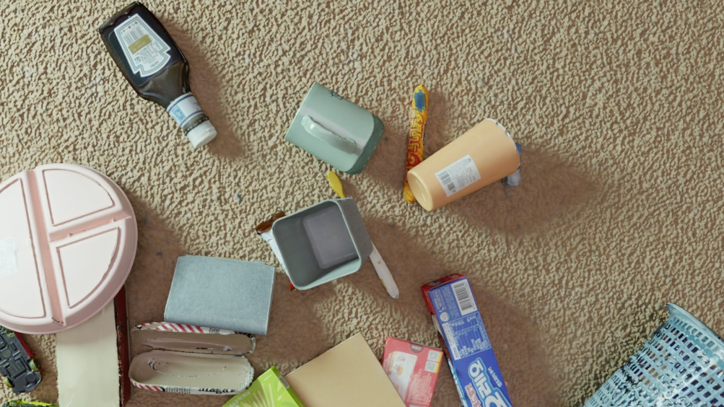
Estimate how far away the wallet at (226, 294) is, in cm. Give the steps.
Opposite edges: (170, 285), (271, 300)
True size parallel to the image plane: about 13.1 cm
Size in the image = sqrt((271 - 170)^2 + (300 - 285)^2) = 102 px
Focal length: about 660 px
Depth = focal length * true size / size in the image = 660 * 13.1 / 102 = 84.8 cm
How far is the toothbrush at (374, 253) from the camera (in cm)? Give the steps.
Opposite edges: (329, 170), (397, 298)
True size parallel to the image plane: about 19.2 cm
Size in the image = sqrt((397 - 329)^2 + (298 - 170)^2) = 145 px
Depth = focal length * true size / size in the image = 660 * 19.2 / 145 = 87.4 cm
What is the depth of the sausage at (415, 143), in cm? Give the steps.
Opposite edges: (421, 83), (410, 203)
True size parallel to the image plane: about 15.7 cm
Size in the image = sqrt((421 - 410)^2 + (203 - 83)^2) = 121 px
Depth = focal length * true size / size in the image = 660 * 15.7 / 121 = 85.6 cm
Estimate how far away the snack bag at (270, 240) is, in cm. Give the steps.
Opposite edges: (281, 211), (291, 290)
True size parallel to the image plane: about 10.5 cm
Size in the image = sqrt((291 - 281)^2 + (290 - 211)^2) = 80 px
Depth = focal length * true size / size in the image = 660 * 10.5 / 80 = 86.6 cm
